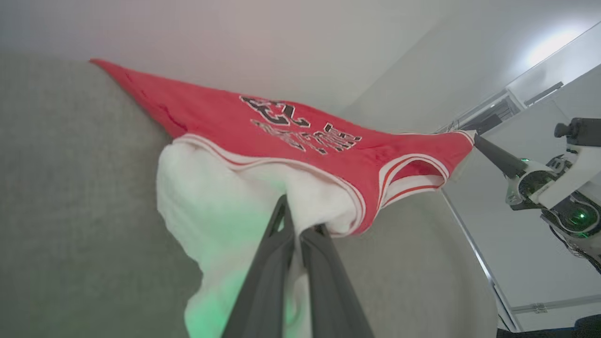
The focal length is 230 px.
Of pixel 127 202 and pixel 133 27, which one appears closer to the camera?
pixel 127 202

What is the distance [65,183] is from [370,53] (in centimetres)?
46.5

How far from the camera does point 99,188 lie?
0.153 meters

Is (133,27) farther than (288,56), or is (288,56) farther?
(288,56)

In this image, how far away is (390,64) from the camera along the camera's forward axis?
48.5cm

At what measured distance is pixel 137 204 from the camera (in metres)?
0.161

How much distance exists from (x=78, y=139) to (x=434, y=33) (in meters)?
0.580

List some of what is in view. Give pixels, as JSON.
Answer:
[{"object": "garment", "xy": [282, 135]}]

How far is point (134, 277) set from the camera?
0.138m

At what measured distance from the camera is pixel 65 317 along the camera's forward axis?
0.365ft

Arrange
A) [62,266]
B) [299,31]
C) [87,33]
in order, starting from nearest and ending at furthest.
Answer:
[62,266] < [87,33] < [299,31]

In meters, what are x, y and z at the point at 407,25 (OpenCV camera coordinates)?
(0.198, -0.250, 0.410)

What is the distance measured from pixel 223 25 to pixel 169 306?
1.000 feet

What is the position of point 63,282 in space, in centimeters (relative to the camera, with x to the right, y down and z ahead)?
(-12.9, 6.6, 11.8)

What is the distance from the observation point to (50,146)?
0.149m

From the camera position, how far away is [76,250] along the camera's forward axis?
0.129 meters

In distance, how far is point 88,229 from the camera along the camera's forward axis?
0.138 metres

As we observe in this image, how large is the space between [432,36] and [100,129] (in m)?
0.569
